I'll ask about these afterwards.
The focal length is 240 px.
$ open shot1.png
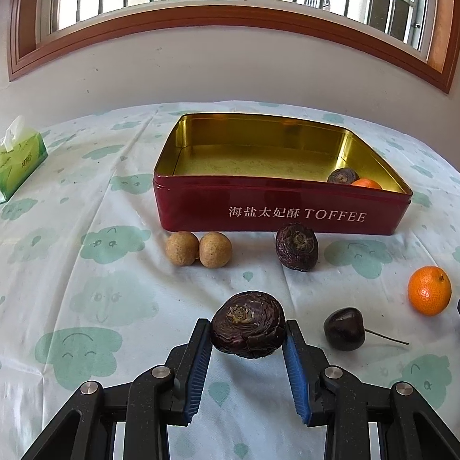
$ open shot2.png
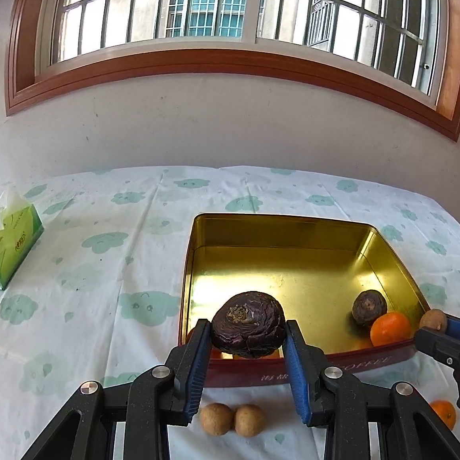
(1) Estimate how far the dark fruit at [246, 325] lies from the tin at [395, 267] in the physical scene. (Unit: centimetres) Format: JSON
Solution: {"estimate_cm": 23.1}
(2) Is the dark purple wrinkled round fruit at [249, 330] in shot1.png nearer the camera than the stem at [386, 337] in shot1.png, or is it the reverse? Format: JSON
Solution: {"estimate": "dark purple wrinkled round fruit"}
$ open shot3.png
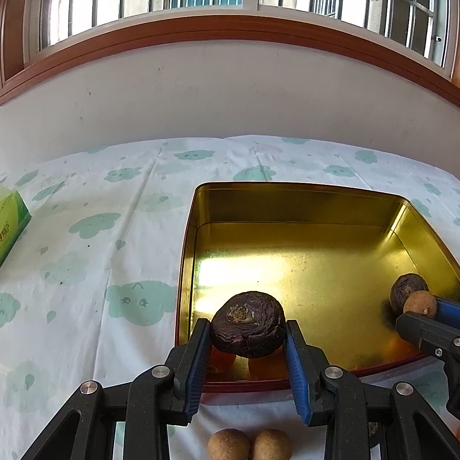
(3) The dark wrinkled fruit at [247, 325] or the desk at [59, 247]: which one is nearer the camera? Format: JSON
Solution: {"estimate": "dark wrinkled fruit"}
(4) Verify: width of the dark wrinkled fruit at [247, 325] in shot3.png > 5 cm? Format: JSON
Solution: {"estimate": false}
